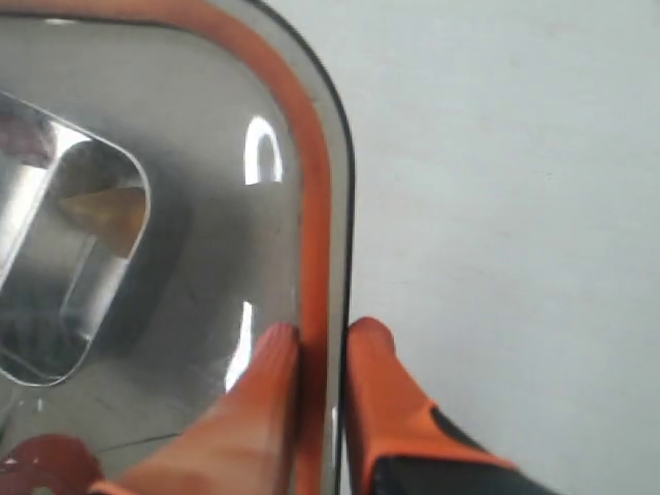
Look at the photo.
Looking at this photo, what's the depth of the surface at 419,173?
0.303 m, roughly.
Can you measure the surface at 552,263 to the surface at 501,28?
About 0.140 m, straight-line.
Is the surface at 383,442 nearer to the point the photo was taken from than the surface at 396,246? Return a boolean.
true
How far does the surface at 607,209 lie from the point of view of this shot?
That's 0.272 m.
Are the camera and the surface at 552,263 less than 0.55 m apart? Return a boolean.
true
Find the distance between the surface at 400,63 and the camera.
I'd say 0.315 m.
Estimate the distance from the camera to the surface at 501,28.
Roughly 0.300 m.
